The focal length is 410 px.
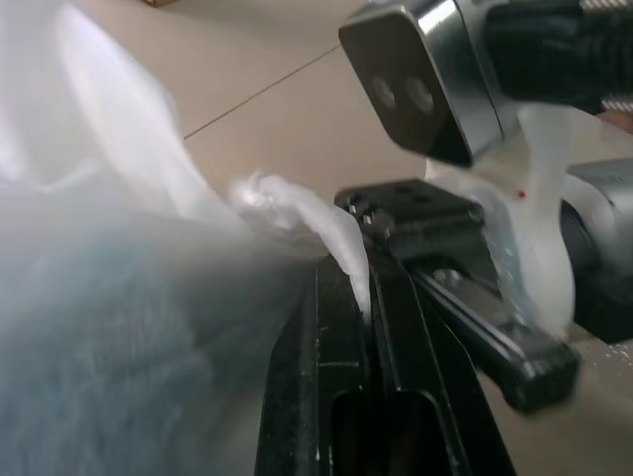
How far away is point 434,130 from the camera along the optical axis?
0.09m

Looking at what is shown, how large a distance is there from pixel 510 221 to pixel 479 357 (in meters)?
0.04

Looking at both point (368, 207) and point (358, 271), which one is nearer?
point (358, 271)

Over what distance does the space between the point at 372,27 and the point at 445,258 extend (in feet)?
0.18

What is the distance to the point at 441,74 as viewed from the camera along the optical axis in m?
0.08

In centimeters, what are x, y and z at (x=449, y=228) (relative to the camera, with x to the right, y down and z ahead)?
(3.2, -0.2, 9.8)

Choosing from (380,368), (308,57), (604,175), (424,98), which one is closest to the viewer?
(380,368)

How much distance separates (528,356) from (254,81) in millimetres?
313

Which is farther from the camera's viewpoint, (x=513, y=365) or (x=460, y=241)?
(x=460, y=241)

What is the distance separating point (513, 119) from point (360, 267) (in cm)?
4.7

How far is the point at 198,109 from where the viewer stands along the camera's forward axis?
11.30 inches

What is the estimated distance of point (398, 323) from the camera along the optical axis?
2.50 inches

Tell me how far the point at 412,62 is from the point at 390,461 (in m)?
0.07

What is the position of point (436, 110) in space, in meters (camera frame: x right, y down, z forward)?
(0.025, -0.026, 0.083)

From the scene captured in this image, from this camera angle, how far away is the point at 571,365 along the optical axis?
0.07 metres

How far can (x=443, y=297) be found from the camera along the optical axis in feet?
0.29

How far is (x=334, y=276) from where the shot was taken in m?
0.07

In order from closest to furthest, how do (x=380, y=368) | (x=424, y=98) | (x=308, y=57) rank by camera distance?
(x=380, y=368), (x=424, y=98), (x=308, y=57)

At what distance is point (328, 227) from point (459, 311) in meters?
0.03

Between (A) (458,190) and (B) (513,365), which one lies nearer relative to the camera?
(B) (513,365)

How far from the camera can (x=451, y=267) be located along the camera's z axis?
3.85 inches

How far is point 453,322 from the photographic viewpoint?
8.5cm

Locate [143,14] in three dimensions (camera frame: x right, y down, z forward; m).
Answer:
(-0.149, -0.193, 0.347)
